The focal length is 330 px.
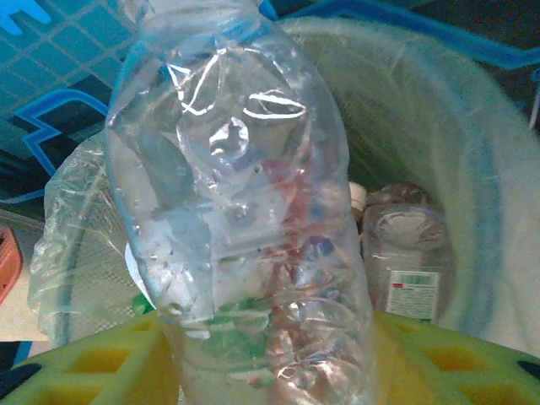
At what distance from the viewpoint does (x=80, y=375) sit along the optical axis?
2.35 inches

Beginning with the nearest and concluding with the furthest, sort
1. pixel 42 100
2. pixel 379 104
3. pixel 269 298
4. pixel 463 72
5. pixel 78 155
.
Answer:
pixel 269 298
pixel 463 72
pixel 379 104
pixel 78 155
pixel 42 100

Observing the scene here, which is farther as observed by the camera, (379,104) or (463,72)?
(379,104)

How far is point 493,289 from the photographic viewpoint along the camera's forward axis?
0.326 feet

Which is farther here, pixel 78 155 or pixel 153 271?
pixel 78 155

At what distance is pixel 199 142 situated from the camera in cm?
8.0

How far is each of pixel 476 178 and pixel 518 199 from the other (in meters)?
0.015

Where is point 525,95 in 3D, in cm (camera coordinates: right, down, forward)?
(22.7, -9.8, 29.2)

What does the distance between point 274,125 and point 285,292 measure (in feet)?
0.136

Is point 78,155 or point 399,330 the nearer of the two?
point 399,330

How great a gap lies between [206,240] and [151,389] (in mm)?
33

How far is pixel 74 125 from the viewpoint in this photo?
0.395 m

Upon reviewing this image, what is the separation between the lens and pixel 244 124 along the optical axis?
0.272 feet

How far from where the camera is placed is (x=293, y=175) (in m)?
0.083

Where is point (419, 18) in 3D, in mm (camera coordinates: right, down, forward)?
(106, -134, 233)

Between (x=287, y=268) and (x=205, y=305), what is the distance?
0.020 m

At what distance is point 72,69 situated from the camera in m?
0.311

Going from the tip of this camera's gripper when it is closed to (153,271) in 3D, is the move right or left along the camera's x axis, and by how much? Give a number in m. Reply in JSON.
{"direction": "left", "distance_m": 0.028}

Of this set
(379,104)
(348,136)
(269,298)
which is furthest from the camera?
(348,136)

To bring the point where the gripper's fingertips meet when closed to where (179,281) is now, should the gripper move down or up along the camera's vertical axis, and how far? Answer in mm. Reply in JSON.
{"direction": "up", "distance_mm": 18}

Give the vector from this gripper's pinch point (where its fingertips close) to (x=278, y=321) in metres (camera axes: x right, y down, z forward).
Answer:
(0.000, -0.009, -0.019)

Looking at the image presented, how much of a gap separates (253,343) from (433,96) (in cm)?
12.6

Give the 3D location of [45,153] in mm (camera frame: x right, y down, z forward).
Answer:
(-320, -75, 464)

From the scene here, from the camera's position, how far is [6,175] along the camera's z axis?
0.546 m

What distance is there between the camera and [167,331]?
0.248 ft

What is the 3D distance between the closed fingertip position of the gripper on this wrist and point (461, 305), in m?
0.063

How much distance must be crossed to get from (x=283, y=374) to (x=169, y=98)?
7.0 cm
